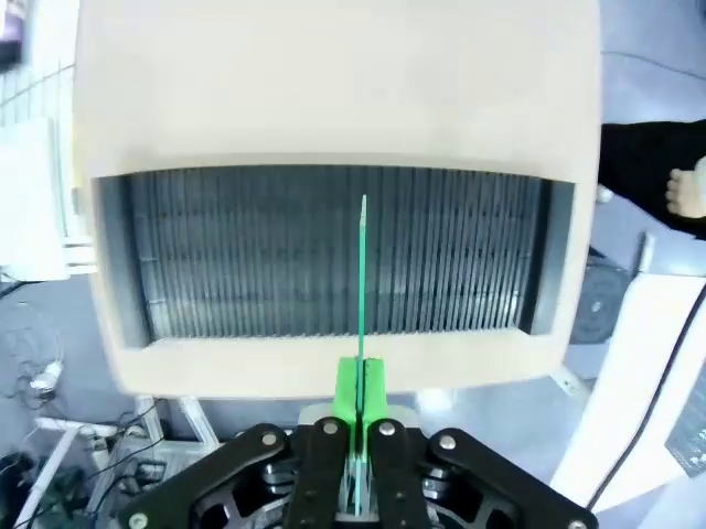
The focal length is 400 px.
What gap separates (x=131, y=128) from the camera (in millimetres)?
335

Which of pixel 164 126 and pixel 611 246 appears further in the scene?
pixel 611 246

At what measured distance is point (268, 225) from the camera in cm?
37.0

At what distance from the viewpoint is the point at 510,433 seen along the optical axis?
1.732 m

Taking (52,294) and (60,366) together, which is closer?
(52,294)

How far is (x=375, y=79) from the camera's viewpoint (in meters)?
0.352

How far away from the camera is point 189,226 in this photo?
35.8 cm

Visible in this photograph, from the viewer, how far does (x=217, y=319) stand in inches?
15.52

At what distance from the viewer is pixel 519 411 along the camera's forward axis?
1695mm

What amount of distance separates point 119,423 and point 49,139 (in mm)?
1470

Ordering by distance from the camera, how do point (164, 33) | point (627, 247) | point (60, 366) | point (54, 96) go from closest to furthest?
1. point (164, 33)
2. point (54, 96)
3. point (60, 366)
4. point (627, 247)

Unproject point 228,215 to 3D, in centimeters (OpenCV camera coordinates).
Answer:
(-11.7, -5.7, 36.1)

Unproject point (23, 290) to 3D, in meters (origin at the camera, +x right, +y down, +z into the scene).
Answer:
(-1.361, 0.062, 1.233)

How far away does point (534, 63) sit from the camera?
0.359m

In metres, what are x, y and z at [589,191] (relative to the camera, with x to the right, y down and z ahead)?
(0.293, -0.104, 0.419)

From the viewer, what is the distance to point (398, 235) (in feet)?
1.270

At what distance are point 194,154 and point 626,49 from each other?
1819 mm

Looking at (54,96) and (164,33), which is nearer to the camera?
(164,33)

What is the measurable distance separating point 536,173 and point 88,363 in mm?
1696

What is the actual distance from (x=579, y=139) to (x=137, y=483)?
1.768 meters

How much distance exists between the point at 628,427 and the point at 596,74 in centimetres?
63.5

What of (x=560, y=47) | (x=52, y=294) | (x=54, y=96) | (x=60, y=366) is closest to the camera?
(x=560, y=47)

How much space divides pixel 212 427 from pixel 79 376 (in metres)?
0.633
